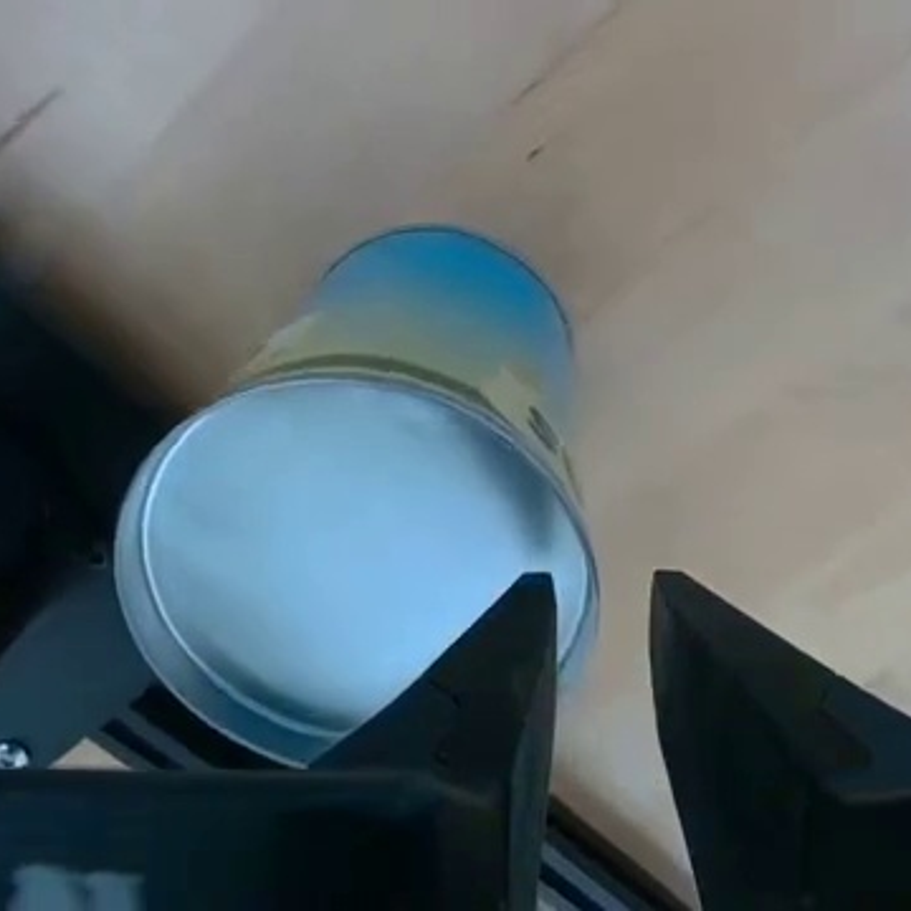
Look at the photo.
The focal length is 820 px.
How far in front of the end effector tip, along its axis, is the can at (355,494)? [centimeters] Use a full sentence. Looking down the gripper's axis, the fingertips are behind the can at (355,494) by 0.9 cm.
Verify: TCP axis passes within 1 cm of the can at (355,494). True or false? false
